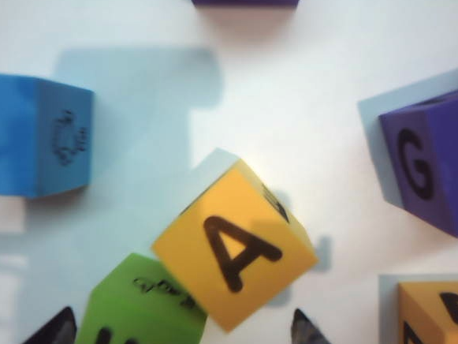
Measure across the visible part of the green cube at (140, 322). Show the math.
Real size ≈ 5.0 cm
Opposite edges: (88, 305), (199, 341)
Size in pixels = √((199 − 88)² + (341 − 305)²) = 117 px
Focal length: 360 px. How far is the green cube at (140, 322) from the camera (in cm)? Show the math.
Distance = focal length × real size / size in pixels = 360 × 5.0 / 117 = 15.4 cm
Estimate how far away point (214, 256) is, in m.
0.143
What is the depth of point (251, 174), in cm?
16.9
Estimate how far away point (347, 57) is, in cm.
17.3
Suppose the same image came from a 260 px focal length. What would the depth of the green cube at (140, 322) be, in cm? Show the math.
Distance = focal length × real size / size in pixels = 260 × 5.0 / 117 = 11.1 cm
